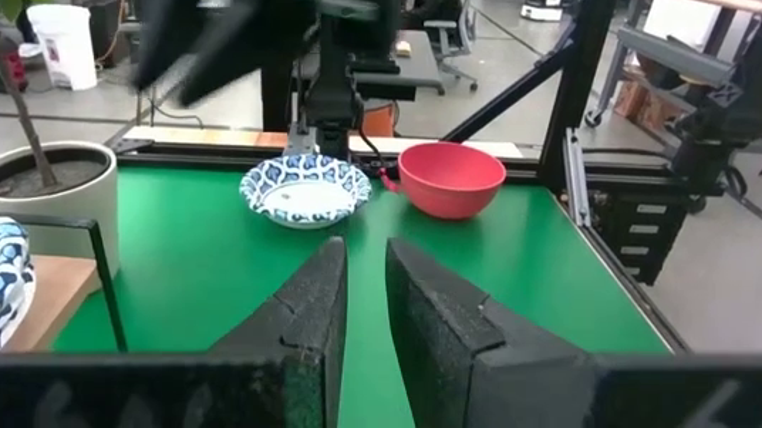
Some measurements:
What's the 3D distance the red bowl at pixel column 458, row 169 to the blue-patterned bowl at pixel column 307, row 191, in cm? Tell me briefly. Approximately 24.0 centimeters.
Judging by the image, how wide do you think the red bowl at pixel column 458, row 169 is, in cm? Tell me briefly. Just about 14.8 centimeters.
